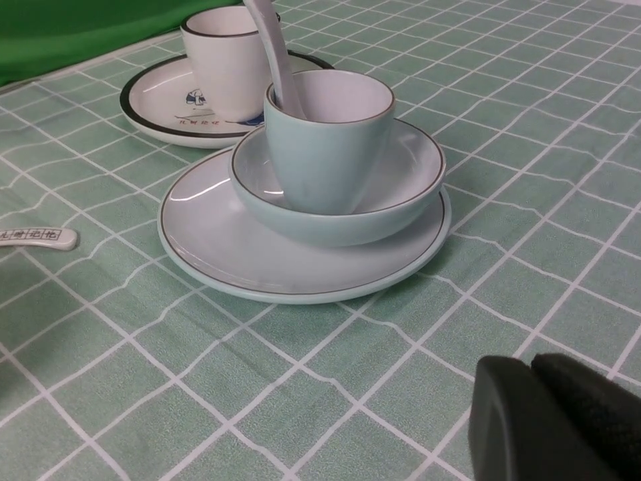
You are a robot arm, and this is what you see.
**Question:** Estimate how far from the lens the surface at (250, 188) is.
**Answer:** That's 14.1 inches.

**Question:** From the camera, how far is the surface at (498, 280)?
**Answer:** Maybe 13.7 inches.

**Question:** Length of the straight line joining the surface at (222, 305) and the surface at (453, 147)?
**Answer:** That's roughly 9.4 inches.

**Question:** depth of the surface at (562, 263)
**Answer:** Estimated at 14.2 inches.

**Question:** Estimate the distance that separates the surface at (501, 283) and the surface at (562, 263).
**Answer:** Somewhere around 1.7 inches.

